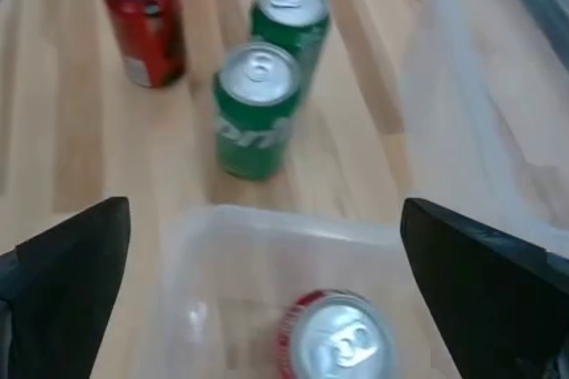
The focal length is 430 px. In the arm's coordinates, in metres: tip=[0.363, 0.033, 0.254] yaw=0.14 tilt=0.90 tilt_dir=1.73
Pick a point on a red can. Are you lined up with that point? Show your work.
Red can: at (332, 333)
Spot straight below the gripper: (243, 336)
Error right in the image ≈ 0.041 m
Error up in the image ≈ -0.013 m
Image right, in the arm's axes = (cos(yaw), sin(yaw)) = (cos(0.14), sin(0.14)) = (0.990, 0.140)
Image up, in the arm's axes = (-sin(yaw), cos(yaw)) = (-0.140, 0.990)
Move = error right · image right + error up · image up = 0.041 · (0.990, 0.140) + (-0.013) · (-0.140, 0.990) = (0.042, -0.007) m
New position = tip + move = (0.363, 0.033) + (0.042, -0.007) = (0.405, 0.026) m
Length of the move = √(0.042² + (-0.007)²) = 0.043 m
Lined up (within 0.02 m)? 0.043 ≥ 0.02, so no
